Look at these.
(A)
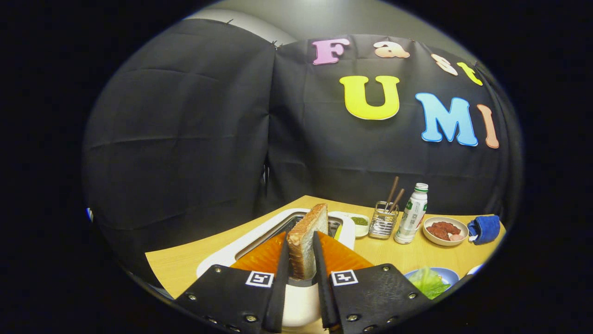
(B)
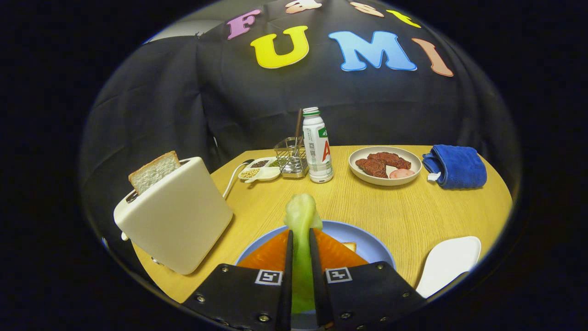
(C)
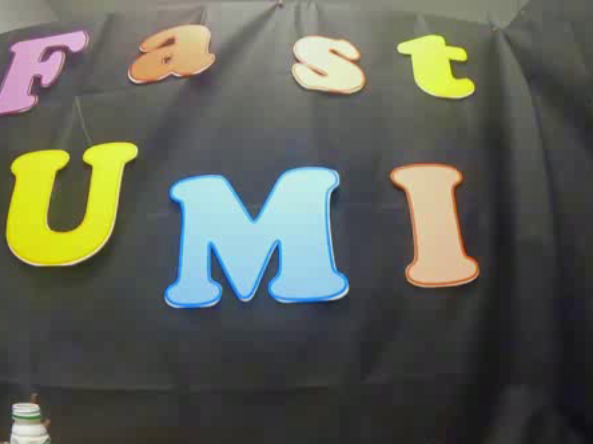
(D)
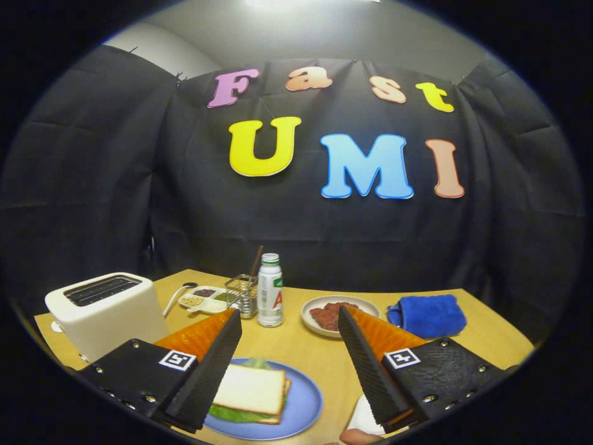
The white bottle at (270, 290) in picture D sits 41.5 centimeters from the camera.
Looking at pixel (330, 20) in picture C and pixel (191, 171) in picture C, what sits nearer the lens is pixel (191, 171) in picture C.
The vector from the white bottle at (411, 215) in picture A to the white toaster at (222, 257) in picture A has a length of 41.0 centimeters.
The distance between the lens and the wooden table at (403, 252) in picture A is 27.5 centimeters.
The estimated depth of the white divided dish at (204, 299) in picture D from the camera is 49.4 centimeters.
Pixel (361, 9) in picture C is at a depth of 109.5 centimeters.
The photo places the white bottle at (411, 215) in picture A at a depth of 30.2 centimeters.
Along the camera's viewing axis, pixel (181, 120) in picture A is 48.2 centimeters out.
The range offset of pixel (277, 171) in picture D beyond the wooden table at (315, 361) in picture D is 50.1 centimeters.
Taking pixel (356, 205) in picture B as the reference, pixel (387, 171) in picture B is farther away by 6.9 centimeters.
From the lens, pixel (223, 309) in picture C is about 77.5 centimeters away.
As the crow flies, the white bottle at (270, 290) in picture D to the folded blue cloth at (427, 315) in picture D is 35.5 centimeters.
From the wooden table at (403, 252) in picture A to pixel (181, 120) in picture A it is 97.4 centimeters.
